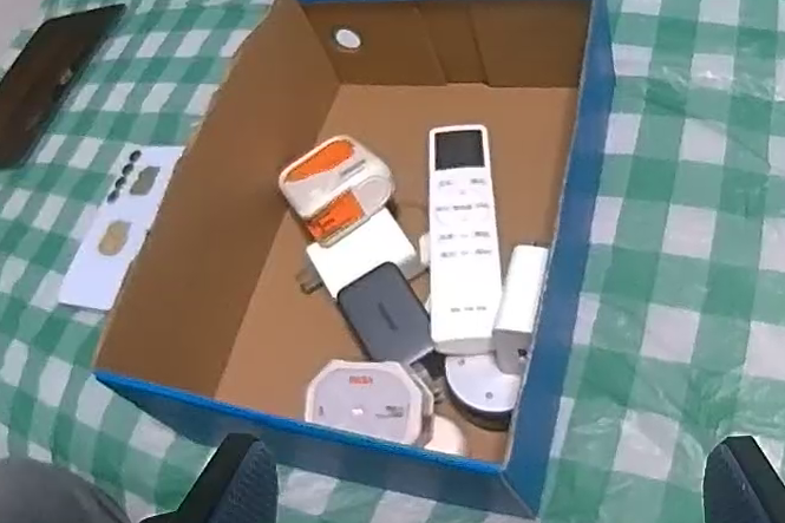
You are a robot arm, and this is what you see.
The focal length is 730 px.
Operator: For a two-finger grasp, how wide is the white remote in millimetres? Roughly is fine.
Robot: ~42 millimeters
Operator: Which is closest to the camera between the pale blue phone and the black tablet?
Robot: the pale blue phone
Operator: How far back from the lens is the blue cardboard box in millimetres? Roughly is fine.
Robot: ~307 millimeters
